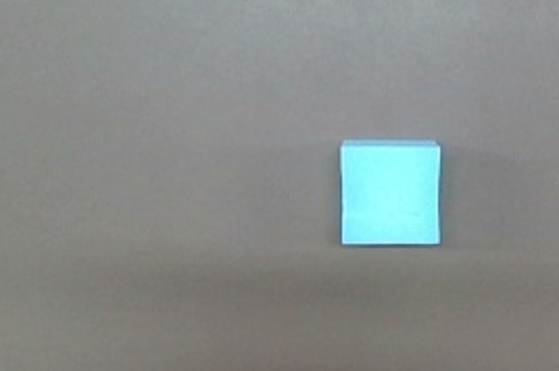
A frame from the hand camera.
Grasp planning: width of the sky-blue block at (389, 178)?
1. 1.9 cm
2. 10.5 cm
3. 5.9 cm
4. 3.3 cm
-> 3. 5.9 cm
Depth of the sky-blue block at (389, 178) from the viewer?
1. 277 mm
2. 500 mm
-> 2. 500 mm
